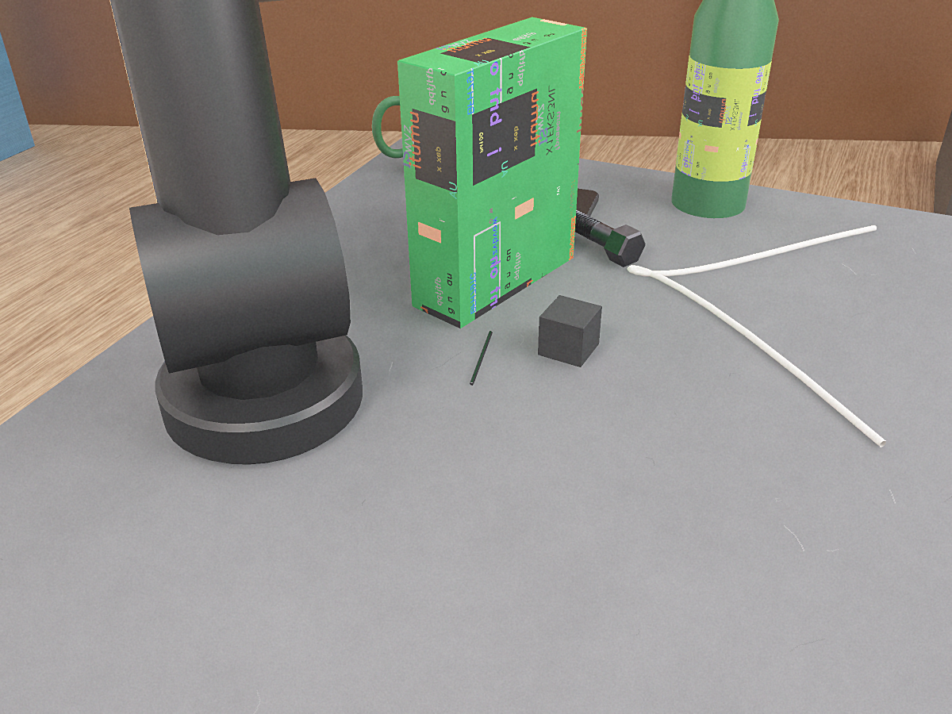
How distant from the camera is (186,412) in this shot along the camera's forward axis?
0.585 meters

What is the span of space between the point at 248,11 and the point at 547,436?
1.084ft

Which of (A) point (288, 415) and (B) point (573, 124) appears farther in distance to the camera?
(B) point (573, 124)

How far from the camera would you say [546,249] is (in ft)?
2.575

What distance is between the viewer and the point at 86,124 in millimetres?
3541

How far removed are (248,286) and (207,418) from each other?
100mm

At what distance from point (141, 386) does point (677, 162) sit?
1.826ft

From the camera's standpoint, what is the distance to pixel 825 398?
64.2 cm

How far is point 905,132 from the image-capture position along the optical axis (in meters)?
3.297

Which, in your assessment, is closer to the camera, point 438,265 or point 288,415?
point 288,415

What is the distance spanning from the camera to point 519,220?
73.5cm

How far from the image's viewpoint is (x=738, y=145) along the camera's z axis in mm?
852

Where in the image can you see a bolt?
(613,241)

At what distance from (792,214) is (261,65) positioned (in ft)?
1.913

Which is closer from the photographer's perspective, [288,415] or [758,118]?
[288,415]

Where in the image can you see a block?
(569,330)

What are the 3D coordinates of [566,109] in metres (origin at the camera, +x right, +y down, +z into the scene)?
(0.075, -0.204, 0.729)

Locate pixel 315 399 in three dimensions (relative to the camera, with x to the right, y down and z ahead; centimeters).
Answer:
(-10.8, 2.9, 59.5)

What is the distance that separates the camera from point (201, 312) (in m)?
0.534
